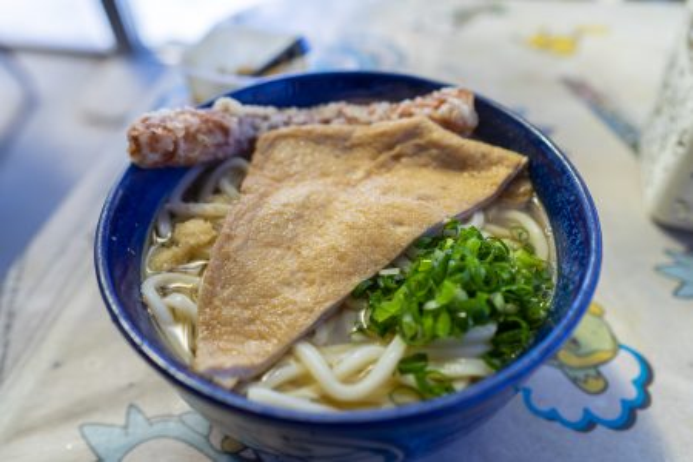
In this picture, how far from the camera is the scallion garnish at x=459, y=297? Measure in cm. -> 29 cm
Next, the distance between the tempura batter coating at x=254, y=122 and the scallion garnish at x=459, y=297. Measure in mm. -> 133 mm
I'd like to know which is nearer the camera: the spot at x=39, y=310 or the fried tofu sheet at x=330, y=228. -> The fried tofu sheet at x=330, y=228
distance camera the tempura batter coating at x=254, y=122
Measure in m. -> 0.37 m
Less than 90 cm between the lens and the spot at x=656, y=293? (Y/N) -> Y
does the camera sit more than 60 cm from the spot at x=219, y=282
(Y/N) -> N
